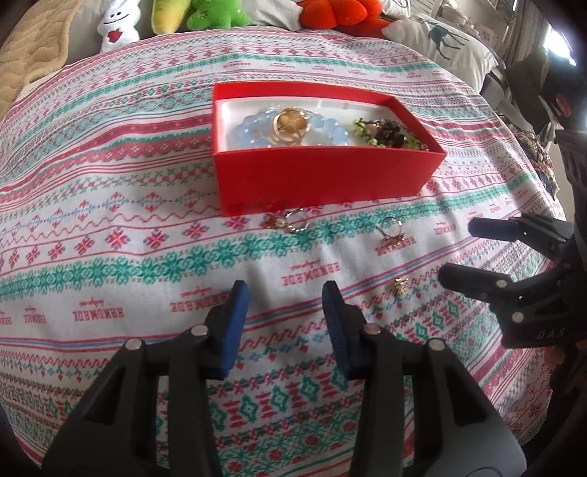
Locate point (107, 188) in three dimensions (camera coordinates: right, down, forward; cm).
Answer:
(-13.7, -3.4, 13.4)

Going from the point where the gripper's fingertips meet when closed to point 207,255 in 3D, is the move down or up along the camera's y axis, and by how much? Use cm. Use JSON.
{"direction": "up", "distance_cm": 2.0}

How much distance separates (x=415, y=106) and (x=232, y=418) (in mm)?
475

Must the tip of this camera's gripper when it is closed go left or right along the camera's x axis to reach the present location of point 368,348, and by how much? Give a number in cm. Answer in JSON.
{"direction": "right", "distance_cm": 3.1}

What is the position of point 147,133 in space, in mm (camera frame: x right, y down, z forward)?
(-133, -96, 175)

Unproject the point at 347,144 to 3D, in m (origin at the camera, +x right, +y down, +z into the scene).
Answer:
(0.045, -0.062, 0.148)

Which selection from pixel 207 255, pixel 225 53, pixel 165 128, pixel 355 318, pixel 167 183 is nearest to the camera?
pixel 355 318

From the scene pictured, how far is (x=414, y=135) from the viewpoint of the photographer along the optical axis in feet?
0.557

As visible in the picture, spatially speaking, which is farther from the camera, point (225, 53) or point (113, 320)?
point (225, 53)

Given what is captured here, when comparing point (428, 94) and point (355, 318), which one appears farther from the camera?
point (428, 94)

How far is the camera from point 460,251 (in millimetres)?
169

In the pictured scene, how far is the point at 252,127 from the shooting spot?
0.140 meters

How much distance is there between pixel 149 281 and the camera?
116 millimetres

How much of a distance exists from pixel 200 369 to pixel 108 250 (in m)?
0.106

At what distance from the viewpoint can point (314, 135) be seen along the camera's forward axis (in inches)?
5.96

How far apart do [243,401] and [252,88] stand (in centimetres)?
21.7

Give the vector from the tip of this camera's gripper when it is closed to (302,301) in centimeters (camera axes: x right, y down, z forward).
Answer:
(1.1, 0.6, -0.1)

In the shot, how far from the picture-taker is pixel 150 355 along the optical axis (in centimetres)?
6.4

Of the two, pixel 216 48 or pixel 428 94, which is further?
pixel 428 94

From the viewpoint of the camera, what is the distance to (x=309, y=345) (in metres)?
0.115

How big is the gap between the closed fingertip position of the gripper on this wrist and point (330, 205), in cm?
7.7

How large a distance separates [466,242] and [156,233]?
274mm

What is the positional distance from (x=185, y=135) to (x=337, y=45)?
1.307ft

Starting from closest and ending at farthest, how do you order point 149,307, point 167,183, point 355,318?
point 355,318, point 149,307, point 167,183

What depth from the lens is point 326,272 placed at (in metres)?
0.141

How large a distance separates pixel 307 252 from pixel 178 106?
200 millimetres

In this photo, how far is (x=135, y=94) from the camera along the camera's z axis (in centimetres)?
19.2
